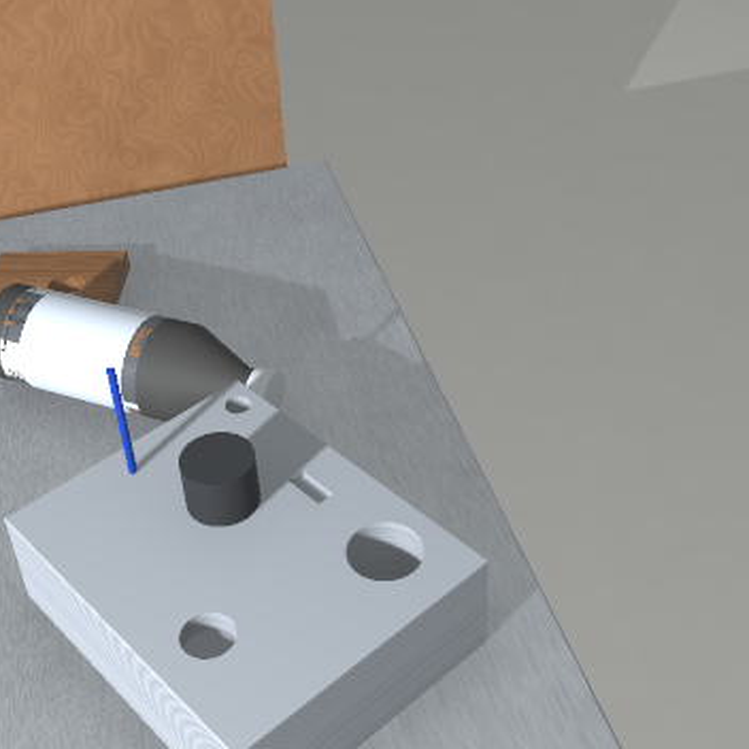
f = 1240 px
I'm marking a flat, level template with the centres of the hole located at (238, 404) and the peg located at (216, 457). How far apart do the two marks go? Around 7.3 cm.
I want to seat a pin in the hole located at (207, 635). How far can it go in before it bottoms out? Around 1.2 cm.
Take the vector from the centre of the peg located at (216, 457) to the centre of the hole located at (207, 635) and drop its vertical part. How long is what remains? Around 8.6 cm.
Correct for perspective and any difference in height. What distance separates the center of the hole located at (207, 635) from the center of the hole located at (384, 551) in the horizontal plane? Around 9.4 cm.
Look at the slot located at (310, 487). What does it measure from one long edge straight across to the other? Around 1.0 cm.
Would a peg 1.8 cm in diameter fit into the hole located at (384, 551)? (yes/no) Yes.
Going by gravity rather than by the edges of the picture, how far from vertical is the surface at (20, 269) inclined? Around 90°.
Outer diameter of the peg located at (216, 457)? Around 3.8 cm.
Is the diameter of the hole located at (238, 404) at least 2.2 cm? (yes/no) No.
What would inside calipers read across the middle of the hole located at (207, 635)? Around 2.6 cm.
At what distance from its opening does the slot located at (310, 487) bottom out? Around 0.4 cm.
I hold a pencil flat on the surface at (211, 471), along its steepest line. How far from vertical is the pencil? Around 90°.
